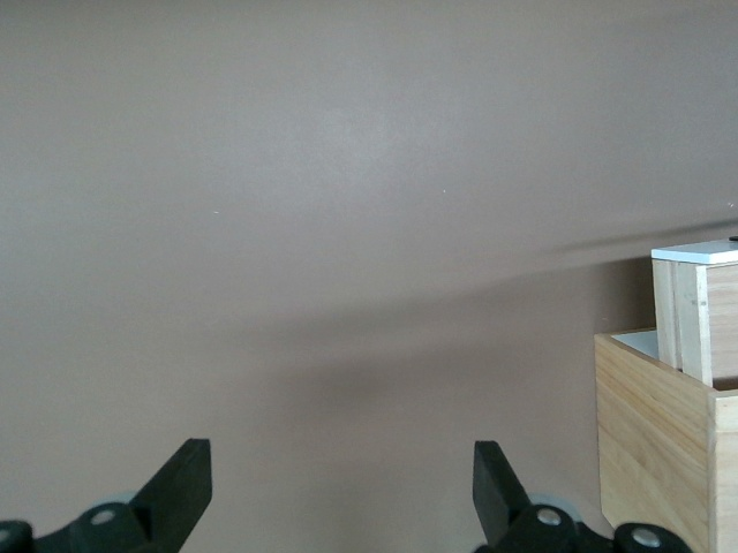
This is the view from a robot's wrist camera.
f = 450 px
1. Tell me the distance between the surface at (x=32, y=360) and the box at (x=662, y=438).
Around 0.756 m, point to point.
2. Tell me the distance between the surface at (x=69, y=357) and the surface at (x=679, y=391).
Around 0.706 m, point to point.
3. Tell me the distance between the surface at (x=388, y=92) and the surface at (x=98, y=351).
Around 0.491 m, point to point.
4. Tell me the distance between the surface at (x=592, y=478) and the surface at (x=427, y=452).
Around 0.233 m, point to point.
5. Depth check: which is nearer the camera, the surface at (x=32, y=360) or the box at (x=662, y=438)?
The box at (x=662, y=438) is closer.
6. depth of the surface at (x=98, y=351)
The camera is 0.576 m from the surface at (x=98, y=351).
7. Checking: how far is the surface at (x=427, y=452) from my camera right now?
Roughly 0.604 m from the viewpoint.
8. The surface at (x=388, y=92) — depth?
The surface at (x=388, y=92) sits about 0.524 m away.
